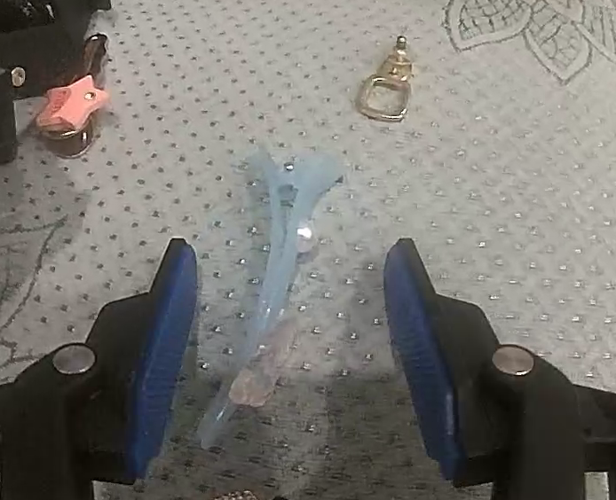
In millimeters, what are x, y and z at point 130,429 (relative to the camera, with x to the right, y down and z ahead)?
(-24, 26, 71)

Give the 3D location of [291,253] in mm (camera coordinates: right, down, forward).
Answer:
(-4, 1, 133)

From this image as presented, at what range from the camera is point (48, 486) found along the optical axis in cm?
5.8

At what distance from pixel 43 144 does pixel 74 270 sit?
47 millimetres

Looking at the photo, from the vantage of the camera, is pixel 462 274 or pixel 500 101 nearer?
pixel 462 274

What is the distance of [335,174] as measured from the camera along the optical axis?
0.143 metres

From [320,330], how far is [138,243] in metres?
0.051

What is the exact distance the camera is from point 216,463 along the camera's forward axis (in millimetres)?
112

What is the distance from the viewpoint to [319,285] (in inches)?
5.10

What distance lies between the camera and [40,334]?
0.413 feet

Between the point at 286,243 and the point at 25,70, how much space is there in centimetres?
9.1

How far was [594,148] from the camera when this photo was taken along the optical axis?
0.475ft

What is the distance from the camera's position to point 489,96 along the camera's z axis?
0.509 ft

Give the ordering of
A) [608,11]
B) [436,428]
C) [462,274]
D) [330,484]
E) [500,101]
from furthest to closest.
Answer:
[608,11] → [500,101] → [462,274] → [330,484] → [436,428]

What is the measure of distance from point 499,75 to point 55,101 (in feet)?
0.451

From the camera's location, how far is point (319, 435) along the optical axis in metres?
0.114

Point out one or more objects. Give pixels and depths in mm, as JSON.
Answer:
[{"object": "pink star charm", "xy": [71, 109], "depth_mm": 144}, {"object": "gold clasp", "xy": [386, 91], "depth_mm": 157}, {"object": "light blue hair clip", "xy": [280, 286], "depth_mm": 129}]

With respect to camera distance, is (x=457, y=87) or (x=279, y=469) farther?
(x=457, y=87)
